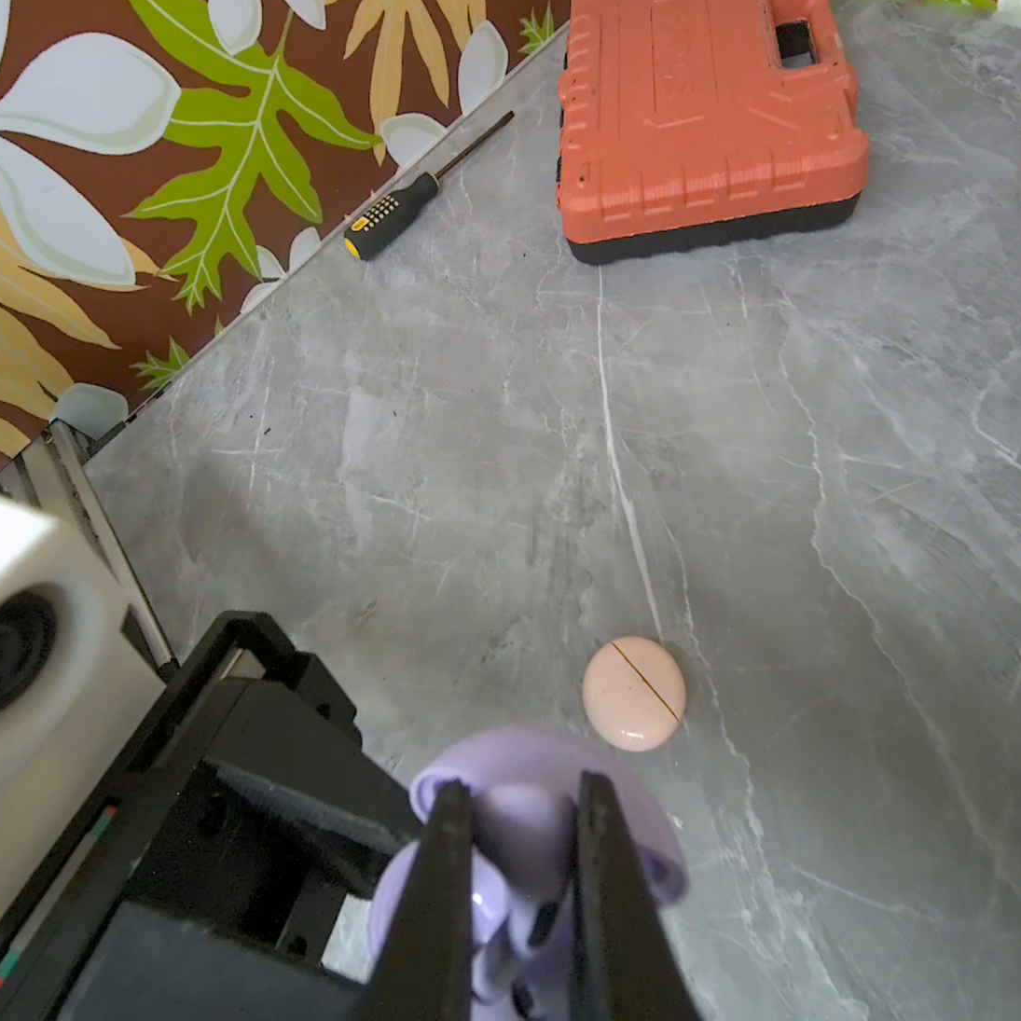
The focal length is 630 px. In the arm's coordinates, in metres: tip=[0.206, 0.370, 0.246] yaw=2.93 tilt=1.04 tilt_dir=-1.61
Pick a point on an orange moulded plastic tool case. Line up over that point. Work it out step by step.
Orange moulded plastic tool case: pixel (711, 141)
Where the gripper would land: (510, 818)
Gap right in the image ≈ 0.084 m
Gap up in the image ≈ 0.369 m
Image right, in the arm's axes = (cos(yaw), sin(yaw)) = (cos(2.93), sin(2.93)) = (-0.978, 0.210)
Image up, in the arm's axes = (-sin(yaw), cos(yaw)) = (-0.210, -0.978)
Move = gap right × image right + gap up × image up = 0.084 × (-0.978, 0.210) + 0.369 × (-0.210, -0.978) = (-0.160, -0.343) m
Goal = tip + move = (0.206, 0.370) + (-0.160, -0.343) = (0.046, 0.027) m
Length of the move = √((-0.160)² + (-0.343)²) = 0.378 m
Lined up already (within 0.02 m)? 0.378 ≥ 0.02, so no
